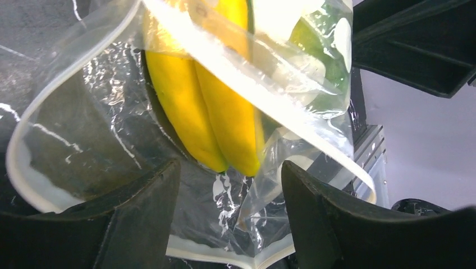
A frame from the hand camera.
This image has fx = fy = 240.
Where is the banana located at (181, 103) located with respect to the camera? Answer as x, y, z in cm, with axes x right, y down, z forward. -2.9, -1.8, 13.6
